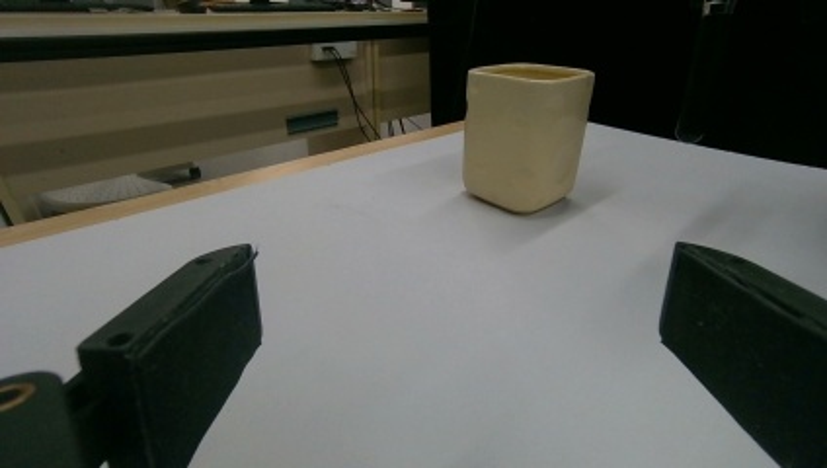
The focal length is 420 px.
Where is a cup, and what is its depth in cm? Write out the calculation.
Pixel: (527, 137)
Edge pixels: (465, 132), (582, 144)
Apparent size = √((582 − 465)² + (144 − 132)²) = 118 px
Physical size ≈ 9.6 cm
Depth = focal length × physical size ÷ apparent size = 420 × 9.6 ÷ 118 = 34.2 cm
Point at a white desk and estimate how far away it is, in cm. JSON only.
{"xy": [410, 293], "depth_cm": 25.8}
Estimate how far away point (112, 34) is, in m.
0.907
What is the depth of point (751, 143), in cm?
67.4
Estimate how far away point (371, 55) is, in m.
1.536
